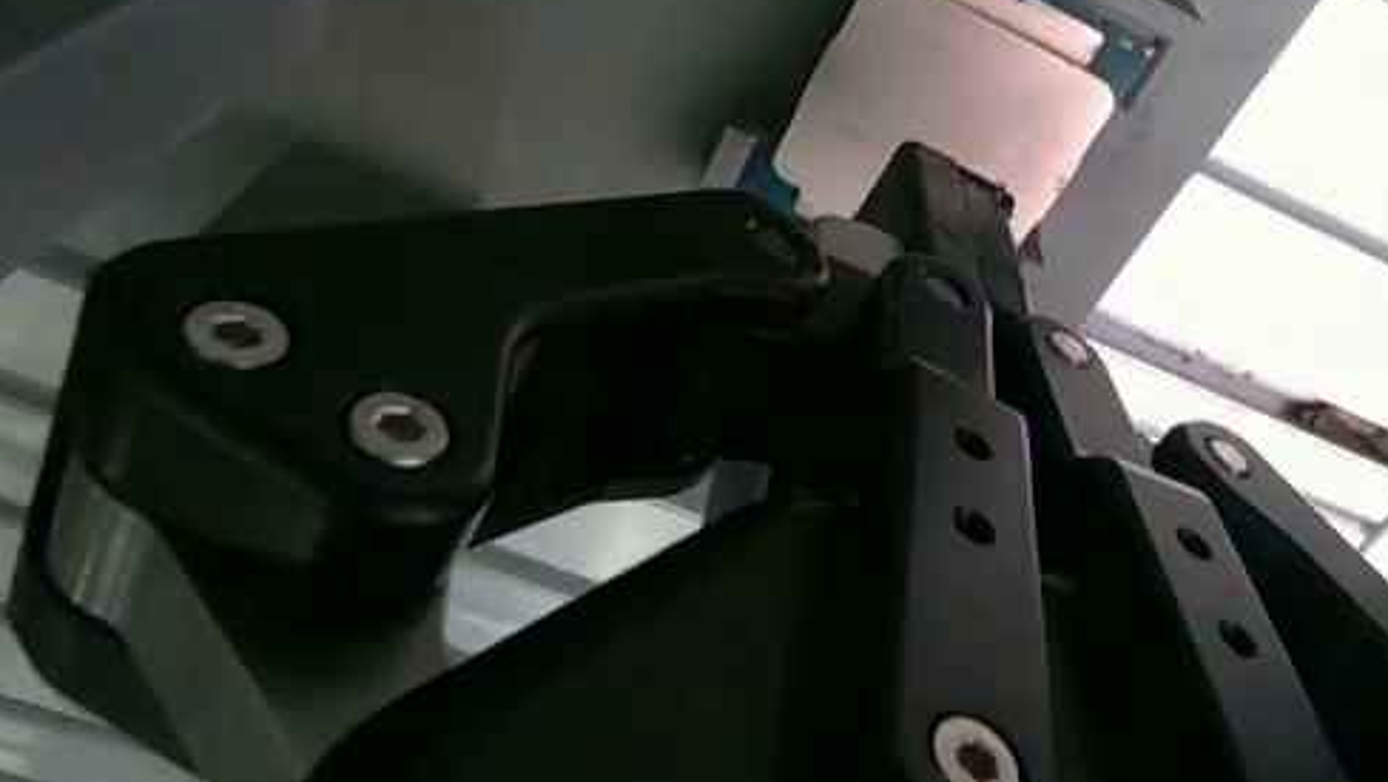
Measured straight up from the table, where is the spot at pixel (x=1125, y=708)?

4.9in

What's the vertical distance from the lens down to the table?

7.0in

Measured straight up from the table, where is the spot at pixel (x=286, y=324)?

4.5in

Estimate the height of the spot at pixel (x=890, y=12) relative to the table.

0.7in

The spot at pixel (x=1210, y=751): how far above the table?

5.2in

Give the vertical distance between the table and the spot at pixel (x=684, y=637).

5.0in

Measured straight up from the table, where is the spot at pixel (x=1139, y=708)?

4.9in

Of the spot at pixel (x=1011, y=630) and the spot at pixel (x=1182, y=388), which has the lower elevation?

the spot at pixel (x=1182, y=388)

